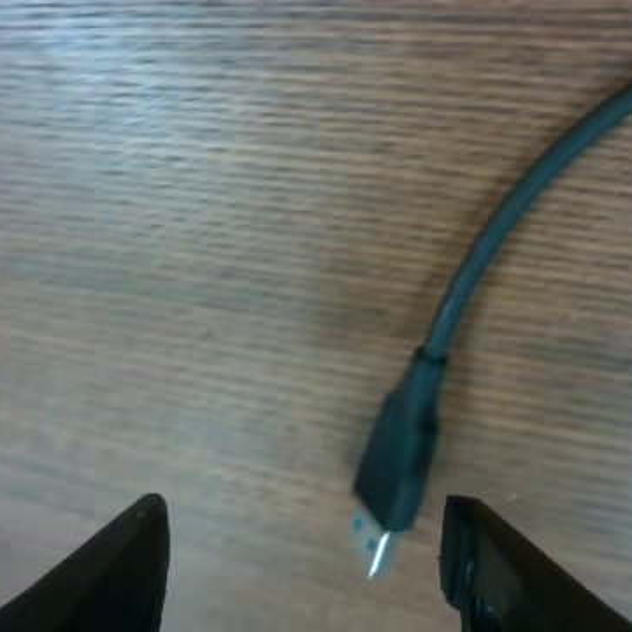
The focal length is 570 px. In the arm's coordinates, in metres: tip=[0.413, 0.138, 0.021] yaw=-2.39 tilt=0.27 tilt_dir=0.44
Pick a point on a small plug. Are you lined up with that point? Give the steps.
Small plug: at (392, 476)
Going straight down, the gripper lands at: (350, 429)
Error right in the image ~ 0.010 m
Error up in the image ~ -0.008 m
Image right, in the arm's axes = (cos(yaw), sin(yaw)) = (cos(-2.39), sin(-2.39)) = (-0.731, -0.683)
Image up, in the arm's axes = (-sin(yaw), cos(yaw)) = (0.683, -0.731)
Move = error right * image right + error up * image up = 0.010 * (-0.731, -0.683) + (-0.008) * (0.683, -0.731) = (-0.013, -0.001) m
Target = tip + move = (0.413, 0.138) + (-0.013, -0.001) = (0.400, 0.137) m
Distance to move = sqrt((-0.013)**2 + (-0.001)**2) = 0.013 m
Lined up (within 0.02 m)? 0.013 < 0.02, so yes
